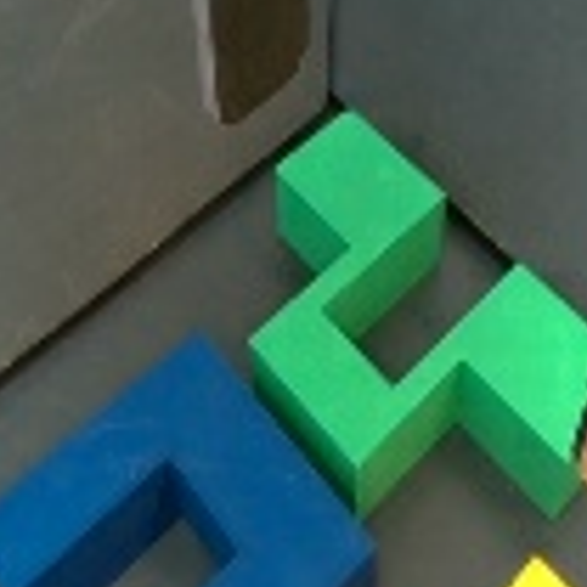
What is the depth value of the surface at <318, 285>? Say it as you would aloud.
thirty-five centimetres
closer to camera: the surface at <555, 42> or the green block at <352, 364>?
the green block at <352, 364>
i need the depth for the surface at <194, 584>
Say it as you would aloud.
thirty-two centimetres
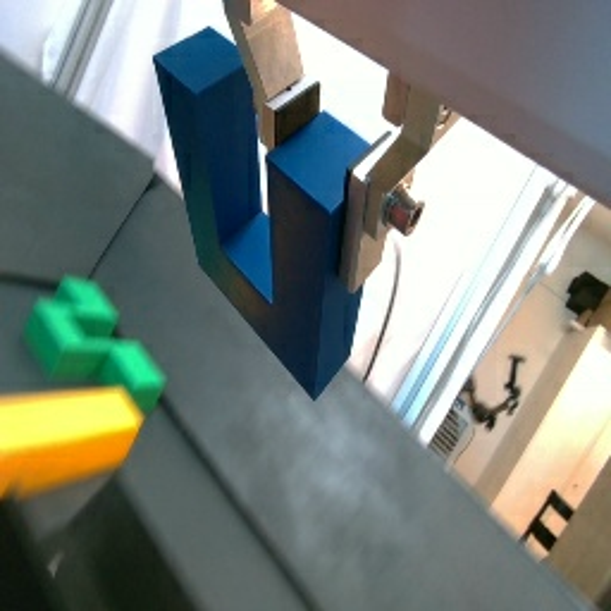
What is the depth value of the yellow bar at <60, 430>? Say it as you would aloud.
twenty-eight centimetres
closer to camera: the surface at <220, 230> or the surface at <559, 340>?
the surface at <220, 230>
i need the depth for the surface at <244, 390>
Say it as you would aloud.
forty-eight centimetres
